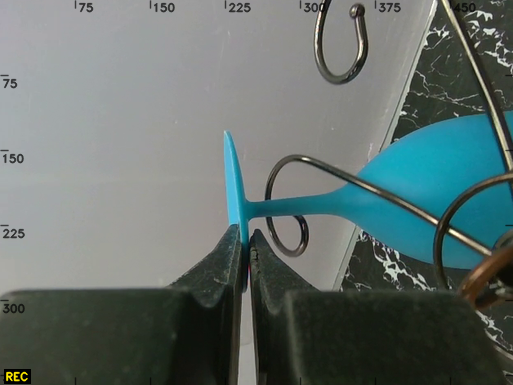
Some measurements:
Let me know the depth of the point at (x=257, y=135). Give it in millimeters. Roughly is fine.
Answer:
476 mm
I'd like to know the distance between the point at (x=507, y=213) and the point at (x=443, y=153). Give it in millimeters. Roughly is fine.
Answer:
35 mm
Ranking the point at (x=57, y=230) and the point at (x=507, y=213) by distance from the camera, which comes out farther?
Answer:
the point at (x=57, y=230)
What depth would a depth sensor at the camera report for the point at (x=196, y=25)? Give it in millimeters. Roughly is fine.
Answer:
384 mm
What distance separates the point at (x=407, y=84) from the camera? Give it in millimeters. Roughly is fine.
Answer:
495 mm
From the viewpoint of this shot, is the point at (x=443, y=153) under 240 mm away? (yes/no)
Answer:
yes
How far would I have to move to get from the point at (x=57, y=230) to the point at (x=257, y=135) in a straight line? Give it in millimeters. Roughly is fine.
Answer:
309 mm
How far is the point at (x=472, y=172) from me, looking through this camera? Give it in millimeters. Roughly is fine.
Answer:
138 mm
